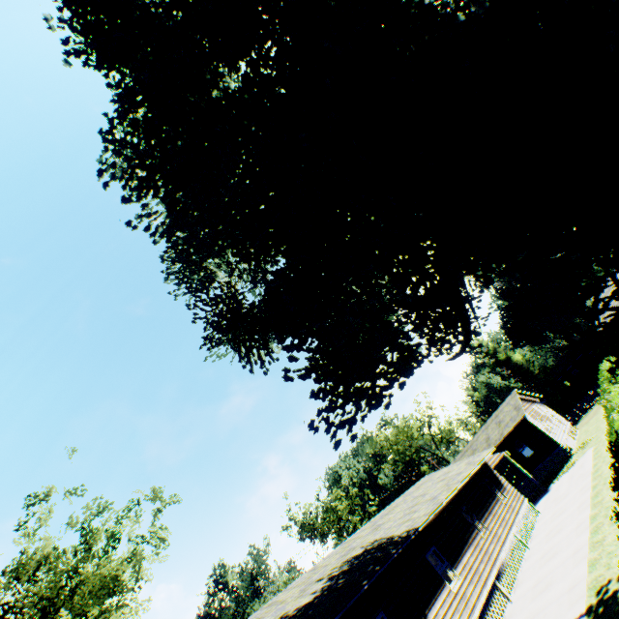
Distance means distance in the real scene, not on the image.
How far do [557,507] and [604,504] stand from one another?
22.8 feet

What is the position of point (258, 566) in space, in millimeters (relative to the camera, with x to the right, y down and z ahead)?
(-12787, 64664, 77938)

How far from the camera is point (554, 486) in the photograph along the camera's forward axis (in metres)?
24.1

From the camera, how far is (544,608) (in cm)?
1163

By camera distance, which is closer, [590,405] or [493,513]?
[493,513]

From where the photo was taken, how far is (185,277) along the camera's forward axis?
2025 cm

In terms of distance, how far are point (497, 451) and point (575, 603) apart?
78.0ft

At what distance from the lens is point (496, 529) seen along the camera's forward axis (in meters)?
18.3

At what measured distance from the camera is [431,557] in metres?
17.1

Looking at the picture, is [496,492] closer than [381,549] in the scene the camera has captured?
No

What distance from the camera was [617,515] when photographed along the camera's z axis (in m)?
6.17

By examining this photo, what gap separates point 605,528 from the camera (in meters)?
12.4

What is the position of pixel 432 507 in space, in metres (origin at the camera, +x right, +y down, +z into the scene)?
(6.44, 10.33, 16.17)

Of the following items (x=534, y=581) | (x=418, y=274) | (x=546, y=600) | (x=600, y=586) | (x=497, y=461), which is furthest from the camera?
(x=497, y=461)

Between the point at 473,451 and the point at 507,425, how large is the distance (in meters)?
5.85

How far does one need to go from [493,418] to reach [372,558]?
1125 inches

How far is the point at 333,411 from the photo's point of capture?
40.9 ft

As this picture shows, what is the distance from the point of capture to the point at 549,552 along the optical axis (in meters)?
15.2

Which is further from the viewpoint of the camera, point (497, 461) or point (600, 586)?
point (497, 461)

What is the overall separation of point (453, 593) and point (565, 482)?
1541 centimetres

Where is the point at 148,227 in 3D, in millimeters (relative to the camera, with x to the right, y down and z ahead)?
(-7069, -3588, 13586)

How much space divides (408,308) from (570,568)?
12.4 m

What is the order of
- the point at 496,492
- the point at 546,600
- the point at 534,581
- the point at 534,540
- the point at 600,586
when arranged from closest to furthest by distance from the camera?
the point at 600,586, the point at 546,600, the point at 534,581, the point at 534,540, the point at 496,492
